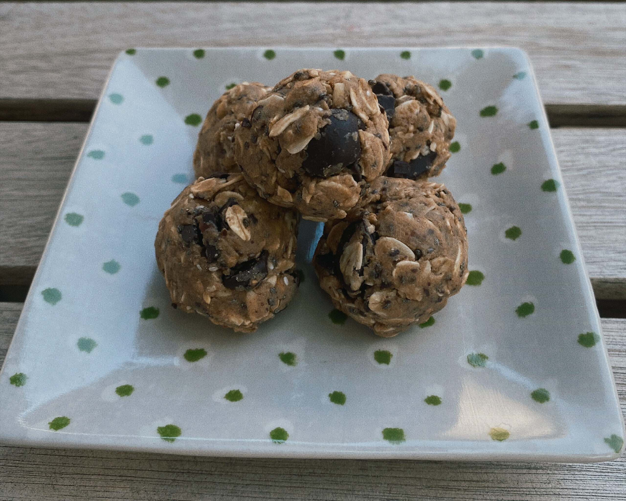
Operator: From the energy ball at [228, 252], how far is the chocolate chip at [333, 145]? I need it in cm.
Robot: 4.3
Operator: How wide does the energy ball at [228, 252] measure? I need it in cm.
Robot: 4.1
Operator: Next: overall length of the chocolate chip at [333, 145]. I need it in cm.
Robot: 1.8
